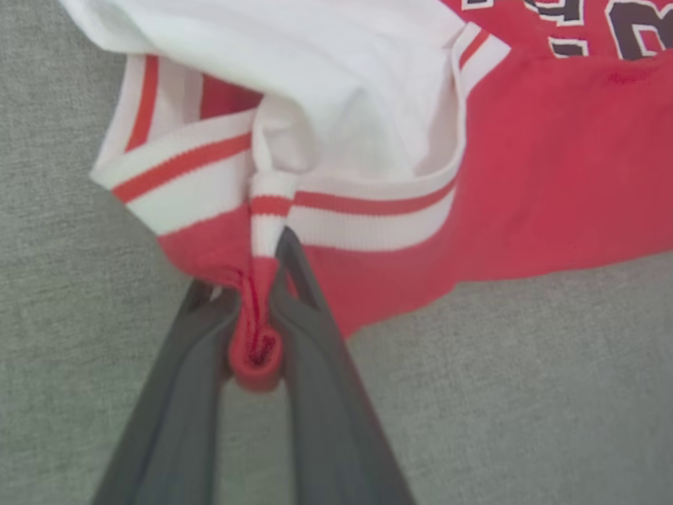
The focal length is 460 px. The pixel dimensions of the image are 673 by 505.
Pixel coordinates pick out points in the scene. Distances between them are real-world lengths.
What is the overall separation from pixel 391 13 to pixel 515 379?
0.136 metres

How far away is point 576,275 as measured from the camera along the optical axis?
0.643 feet

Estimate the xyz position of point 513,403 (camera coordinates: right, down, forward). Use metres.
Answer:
(0.063, 0.055, 0.183)

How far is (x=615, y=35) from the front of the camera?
0.681 ft

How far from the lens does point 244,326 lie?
7.8 centimetres

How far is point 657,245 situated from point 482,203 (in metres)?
0.092

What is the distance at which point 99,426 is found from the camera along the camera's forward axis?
0.428 feet

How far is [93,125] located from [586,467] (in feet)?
0.723

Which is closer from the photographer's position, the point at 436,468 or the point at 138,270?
the point at 138,270

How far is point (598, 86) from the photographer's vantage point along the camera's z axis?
0.193m

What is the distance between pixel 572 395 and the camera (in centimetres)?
19.3

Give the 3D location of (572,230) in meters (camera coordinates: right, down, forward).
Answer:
(0.090, -0.009, 0.189)

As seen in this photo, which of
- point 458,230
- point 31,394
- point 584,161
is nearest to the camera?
point 31,394

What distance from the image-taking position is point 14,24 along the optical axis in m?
0.132

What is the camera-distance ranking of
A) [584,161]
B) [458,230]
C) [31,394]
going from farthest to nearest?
[584,161], [458,230], [31,394]

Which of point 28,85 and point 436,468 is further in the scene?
point 436,468

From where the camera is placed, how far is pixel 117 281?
13.5cm

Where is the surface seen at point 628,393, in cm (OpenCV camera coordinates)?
(11.6, 5.6, 20.5)

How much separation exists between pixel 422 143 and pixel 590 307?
0.111 m

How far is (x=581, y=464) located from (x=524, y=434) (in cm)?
3.0

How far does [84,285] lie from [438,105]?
121 millimetres

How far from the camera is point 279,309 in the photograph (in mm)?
79

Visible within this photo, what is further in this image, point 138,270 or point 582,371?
point 582,371
